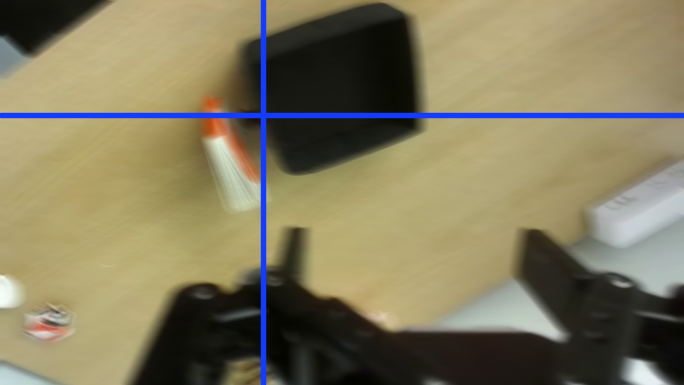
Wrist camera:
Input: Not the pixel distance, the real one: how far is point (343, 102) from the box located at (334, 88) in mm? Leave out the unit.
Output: 21
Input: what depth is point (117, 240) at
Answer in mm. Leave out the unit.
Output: 489
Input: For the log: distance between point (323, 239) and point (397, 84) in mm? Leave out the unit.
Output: 250
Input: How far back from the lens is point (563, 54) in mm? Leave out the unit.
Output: 523
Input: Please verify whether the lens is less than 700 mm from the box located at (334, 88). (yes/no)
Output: Yes.
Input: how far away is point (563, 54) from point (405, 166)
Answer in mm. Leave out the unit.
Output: 254
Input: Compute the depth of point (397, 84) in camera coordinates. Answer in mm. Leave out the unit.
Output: 456
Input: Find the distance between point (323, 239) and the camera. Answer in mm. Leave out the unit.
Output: 582
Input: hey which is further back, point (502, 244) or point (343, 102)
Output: point (502, 244)
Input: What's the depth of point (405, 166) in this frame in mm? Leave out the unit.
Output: 551
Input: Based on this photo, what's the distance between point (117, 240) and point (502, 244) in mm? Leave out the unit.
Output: 607
